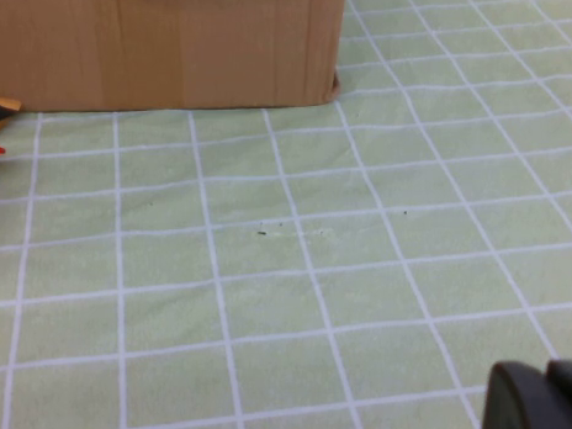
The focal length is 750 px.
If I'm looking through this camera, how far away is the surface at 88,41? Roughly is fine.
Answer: Looks like 0.45 metres.
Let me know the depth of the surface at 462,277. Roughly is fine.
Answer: About 0.38 metres.
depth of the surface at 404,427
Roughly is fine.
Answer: That's 0.31 metres.
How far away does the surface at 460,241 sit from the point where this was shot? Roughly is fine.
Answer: Estimated at 0.40 metres.
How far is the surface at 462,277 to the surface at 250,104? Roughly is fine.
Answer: That's roughly 0.19 metres.
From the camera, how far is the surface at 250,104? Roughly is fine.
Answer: Around 0.49 metres.
